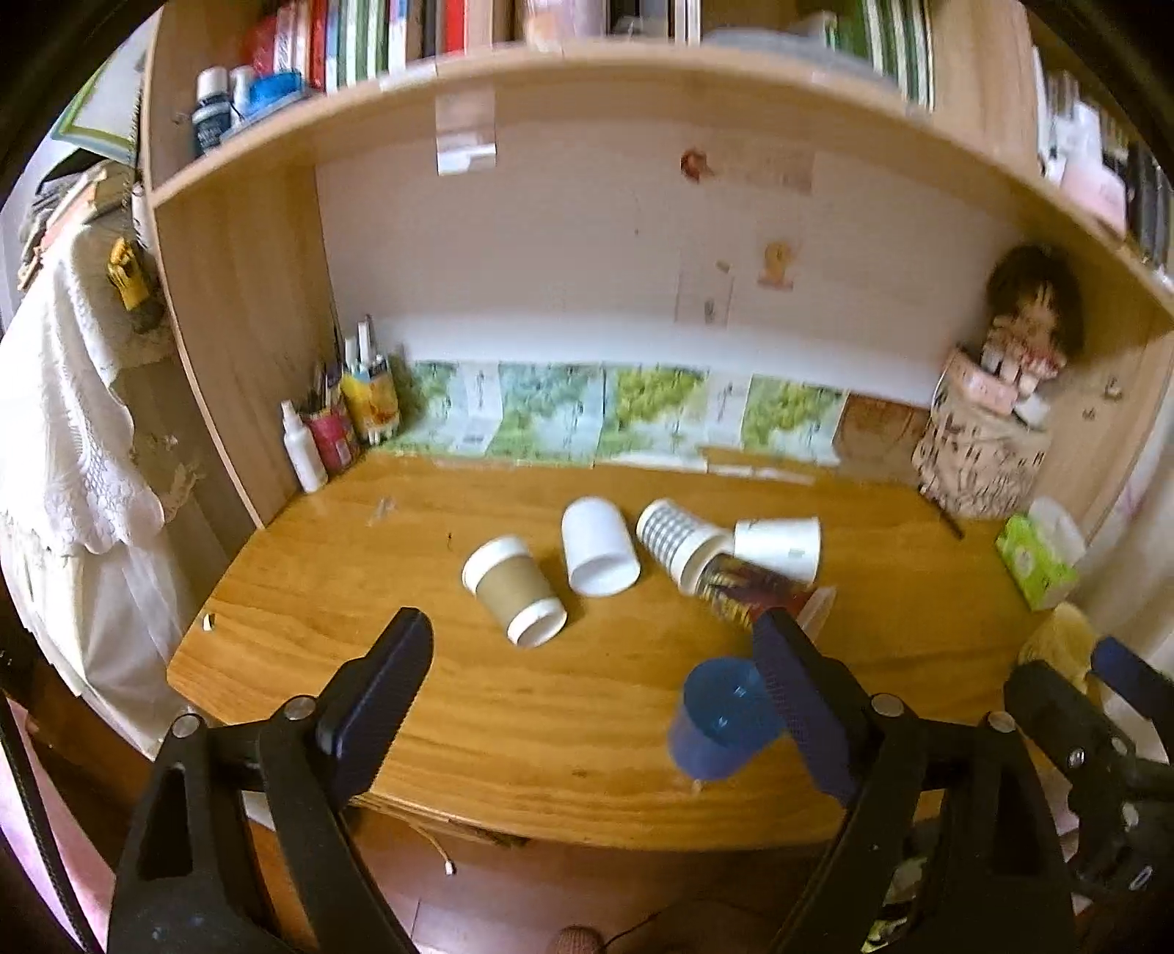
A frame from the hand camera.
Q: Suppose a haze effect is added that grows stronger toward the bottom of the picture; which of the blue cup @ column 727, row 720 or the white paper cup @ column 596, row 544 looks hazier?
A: the blue cup
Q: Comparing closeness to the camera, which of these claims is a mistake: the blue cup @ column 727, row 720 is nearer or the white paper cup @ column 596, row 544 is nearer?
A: the white paper cup is nearer
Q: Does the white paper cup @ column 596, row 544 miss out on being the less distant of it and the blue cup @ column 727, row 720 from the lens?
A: yes
